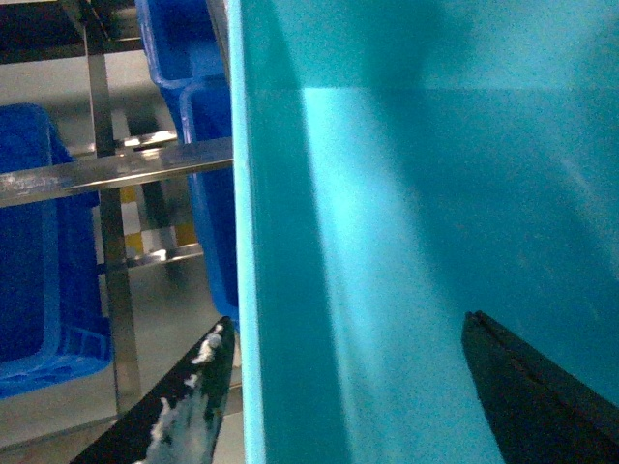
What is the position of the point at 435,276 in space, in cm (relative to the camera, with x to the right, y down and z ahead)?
(6.0, 1.9, 19.8)

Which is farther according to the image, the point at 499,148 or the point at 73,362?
the point at 73,362

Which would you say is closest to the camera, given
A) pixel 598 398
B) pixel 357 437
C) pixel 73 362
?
pixel 598 398

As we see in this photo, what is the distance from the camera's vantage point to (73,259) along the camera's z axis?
47.4 cm

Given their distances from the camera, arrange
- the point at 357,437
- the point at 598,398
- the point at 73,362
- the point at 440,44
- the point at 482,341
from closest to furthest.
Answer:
the point at 598,398
the point at 482,341
the point at 357,437
the point at 440,44
the point at 73,362

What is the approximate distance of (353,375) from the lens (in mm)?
177

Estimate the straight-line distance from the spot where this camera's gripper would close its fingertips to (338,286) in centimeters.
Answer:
9.4

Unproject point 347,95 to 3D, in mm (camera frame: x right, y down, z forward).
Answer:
(18, -88, 235)

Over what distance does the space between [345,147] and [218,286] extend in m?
0.27

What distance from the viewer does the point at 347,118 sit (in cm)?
23.0

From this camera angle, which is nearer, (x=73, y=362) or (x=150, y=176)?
(x=150, y=176)

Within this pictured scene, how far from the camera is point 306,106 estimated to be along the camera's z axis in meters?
0.23

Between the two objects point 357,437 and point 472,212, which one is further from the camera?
point 472,212

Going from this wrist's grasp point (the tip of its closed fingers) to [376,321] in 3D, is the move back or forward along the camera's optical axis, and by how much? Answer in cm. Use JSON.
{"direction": "forward", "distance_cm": 8.8}

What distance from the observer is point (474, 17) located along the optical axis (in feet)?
0.65

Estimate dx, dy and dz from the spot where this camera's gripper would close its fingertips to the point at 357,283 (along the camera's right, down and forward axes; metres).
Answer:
(0.011, -0.001, 0.095)

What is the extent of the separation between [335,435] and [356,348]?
0.126ft

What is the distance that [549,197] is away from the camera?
0.22 m

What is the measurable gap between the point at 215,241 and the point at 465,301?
32.8 centimetres

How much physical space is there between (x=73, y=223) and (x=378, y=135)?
17.67 inches

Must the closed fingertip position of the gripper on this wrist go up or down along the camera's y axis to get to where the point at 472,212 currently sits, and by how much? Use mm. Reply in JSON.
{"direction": "up", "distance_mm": 38}

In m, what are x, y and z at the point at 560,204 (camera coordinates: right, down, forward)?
(0.139, -0.020, 0.222)

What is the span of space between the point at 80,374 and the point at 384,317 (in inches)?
19.46

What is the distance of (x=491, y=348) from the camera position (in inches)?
3.47

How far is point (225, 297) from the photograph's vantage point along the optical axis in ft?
1.44

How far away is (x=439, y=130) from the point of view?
9.17 inches

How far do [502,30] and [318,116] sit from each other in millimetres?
108
